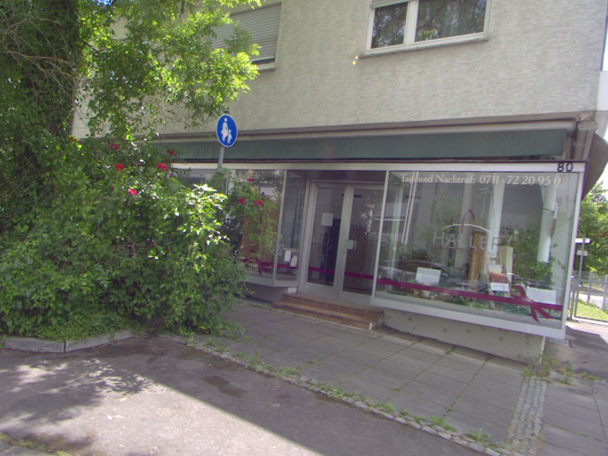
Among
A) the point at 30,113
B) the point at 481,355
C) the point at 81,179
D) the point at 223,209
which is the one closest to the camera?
the point at 223,209

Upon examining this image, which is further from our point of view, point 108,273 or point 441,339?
point 441,339

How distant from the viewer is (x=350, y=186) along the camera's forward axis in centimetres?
886

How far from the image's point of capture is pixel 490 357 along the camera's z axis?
666 centimetres

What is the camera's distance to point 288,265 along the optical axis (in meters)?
8.75

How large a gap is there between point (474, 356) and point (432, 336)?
3.00 ft

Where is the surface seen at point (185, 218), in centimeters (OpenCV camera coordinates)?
(-133, -10, 486)

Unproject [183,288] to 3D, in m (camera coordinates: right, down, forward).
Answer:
(-1.51, 0.73, 5.38)

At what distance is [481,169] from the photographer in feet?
22.0

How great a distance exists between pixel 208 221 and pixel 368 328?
144 inches

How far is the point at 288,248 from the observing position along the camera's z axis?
917cm

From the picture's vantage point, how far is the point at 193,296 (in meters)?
5.07

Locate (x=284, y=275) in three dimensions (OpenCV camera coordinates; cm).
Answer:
(-40, 96, 905)

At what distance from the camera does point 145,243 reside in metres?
5.30

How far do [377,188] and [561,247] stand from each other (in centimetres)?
498

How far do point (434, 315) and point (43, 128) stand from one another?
618cm

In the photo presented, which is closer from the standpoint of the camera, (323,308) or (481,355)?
(481,355)

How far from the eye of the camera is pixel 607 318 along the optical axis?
1631cm

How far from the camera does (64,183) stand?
5.32 meters

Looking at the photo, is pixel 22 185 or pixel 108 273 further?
pixel 22 185

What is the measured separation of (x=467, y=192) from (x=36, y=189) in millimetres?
10369

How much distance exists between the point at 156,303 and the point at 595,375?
6.28m

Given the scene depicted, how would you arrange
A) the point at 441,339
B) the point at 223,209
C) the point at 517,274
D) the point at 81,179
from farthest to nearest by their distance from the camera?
the point at 517,274 → the point at 441,339 → the point at 81,179 → the point at 223,209
